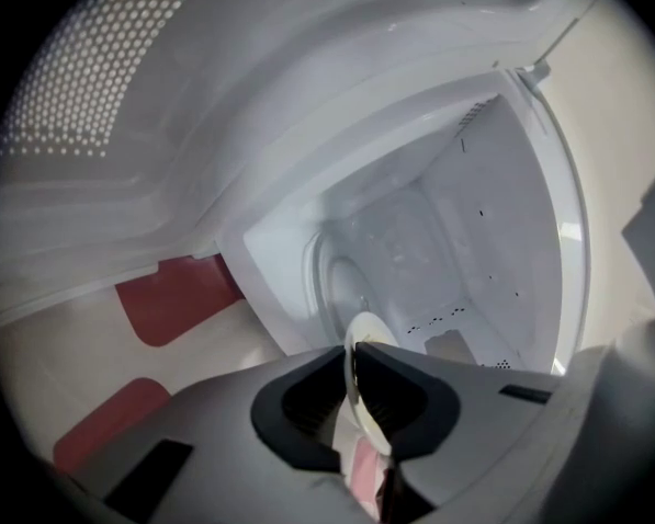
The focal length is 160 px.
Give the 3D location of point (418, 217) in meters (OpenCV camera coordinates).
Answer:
(0.173, -0.086, 0.283)

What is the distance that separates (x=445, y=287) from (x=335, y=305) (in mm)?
276

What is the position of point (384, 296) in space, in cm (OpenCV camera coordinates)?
(12.4, 7.6, 34.3)

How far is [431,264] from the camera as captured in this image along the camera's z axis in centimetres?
29.6

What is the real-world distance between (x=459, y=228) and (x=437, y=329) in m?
0.202

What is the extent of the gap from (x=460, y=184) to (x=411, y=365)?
0.207 m

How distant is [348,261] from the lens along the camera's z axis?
0.831 ft

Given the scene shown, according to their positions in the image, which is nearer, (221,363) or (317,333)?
(221,363)

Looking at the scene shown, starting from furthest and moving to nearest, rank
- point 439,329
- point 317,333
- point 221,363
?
point 439,329 > point 317,333 > point 221,363

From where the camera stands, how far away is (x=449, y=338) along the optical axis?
0.237 meters

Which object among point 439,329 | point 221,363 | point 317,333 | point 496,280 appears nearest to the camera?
point 221,363

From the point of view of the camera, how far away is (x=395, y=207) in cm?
29.3

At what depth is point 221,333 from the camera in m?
0.101

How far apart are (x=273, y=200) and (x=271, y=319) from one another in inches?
3.13

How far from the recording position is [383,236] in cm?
31.5

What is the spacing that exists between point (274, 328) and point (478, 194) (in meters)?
0.238

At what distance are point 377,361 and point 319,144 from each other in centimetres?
10.8

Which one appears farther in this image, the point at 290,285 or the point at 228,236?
the point at 290,285

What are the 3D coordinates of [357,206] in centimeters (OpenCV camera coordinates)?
(5.3, -10.2, 29.0)

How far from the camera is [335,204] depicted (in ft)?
0.778

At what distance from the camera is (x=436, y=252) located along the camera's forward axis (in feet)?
0.942

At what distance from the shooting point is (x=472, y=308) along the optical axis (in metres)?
0.255

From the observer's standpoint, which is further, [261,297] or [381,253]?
[381,253]
